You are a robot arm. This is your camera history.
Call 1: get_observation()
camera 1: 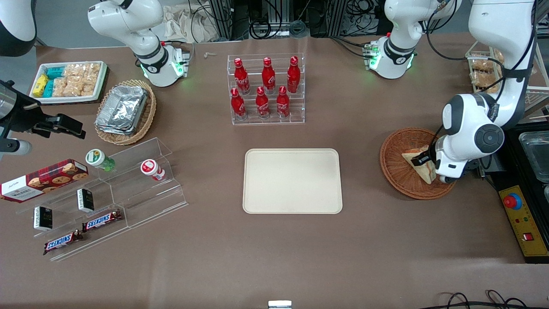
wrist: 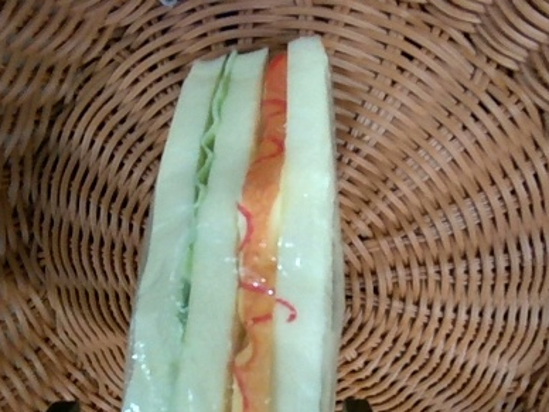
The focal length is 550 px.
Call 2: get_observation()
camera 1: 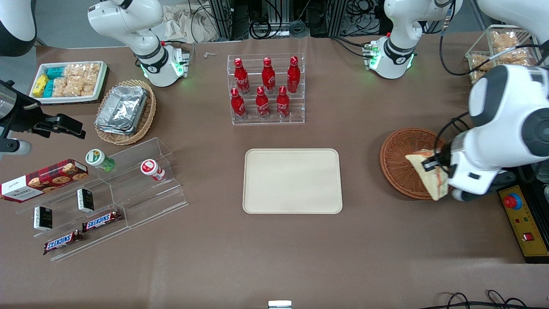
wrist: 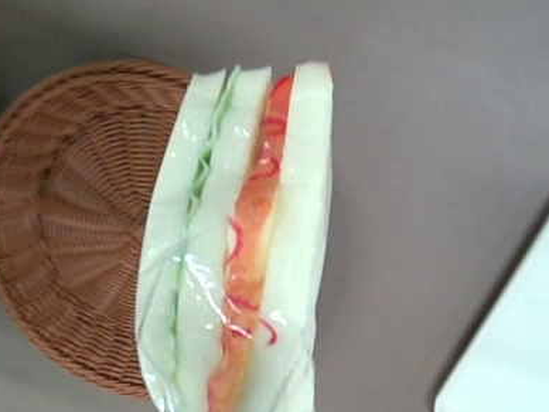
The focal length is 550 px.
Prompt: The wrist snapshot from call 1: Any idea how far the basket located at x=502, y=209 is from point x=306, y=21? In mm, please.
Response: roughly 95 millimetres

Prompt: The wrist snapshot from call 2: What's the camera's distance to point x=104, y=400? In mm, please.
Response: roughly 570 millimetres

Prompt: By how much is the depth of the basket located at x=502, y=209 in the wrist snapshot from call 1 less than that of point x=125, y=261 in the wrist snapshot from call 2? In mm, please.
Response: 307 millimetres

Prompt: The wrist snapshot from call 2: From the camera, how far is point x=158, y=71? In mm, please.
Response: roughly 406 millimetres

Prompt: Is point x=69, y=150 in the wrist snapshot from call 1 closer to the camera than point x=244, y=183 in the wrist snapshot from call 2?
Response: nope

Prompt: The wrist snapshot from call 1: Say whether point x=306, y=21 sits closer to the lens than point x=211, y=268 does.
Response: nope

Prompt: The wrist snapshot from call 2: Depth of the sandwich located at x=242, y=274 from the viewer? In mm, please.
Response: roughly 141 millimetres

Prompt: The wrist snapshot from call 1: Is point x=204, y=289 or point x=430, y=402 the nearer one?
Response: point x=204, y=289

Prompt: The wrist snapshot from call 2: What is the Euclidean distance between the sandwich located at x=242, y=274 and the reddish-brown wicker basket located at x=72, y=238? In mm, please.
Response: roughly 404 millimetres

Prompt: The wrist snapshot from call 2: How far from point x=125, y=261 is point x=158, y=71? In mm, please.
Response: roughly 184 millimetres

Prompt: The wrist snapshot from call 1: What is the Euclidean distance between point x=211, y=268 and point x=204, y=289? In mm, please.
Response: roughly 6 millimetres

